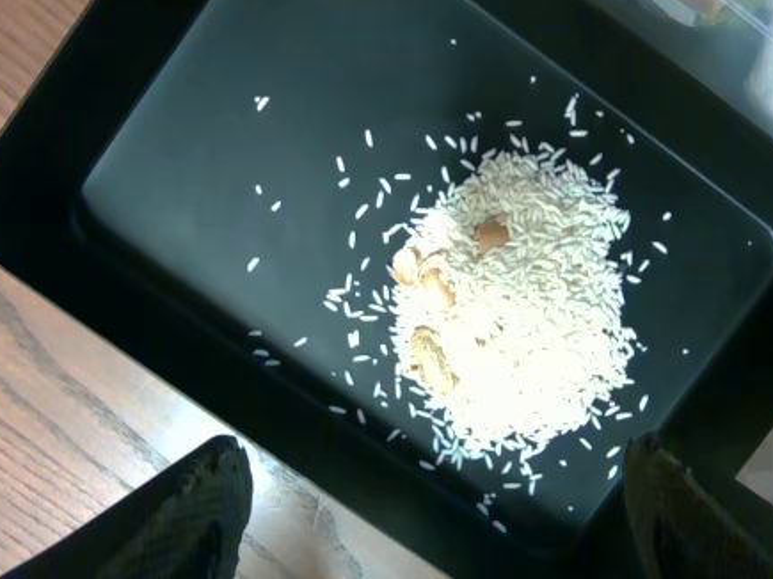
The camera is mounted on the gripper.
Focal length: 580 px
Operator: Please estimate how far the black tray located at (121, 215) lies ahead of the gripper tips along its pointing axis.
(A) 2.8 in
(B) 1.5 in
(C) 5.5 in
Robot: C
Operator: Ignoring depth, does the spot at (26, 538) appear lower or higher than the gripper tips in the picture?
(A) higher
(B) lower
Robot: B
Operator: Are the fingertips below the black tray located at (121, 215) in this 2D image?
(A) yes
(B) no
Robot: A
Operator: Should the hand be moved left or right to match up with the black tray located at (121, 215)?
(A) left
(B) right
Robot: A
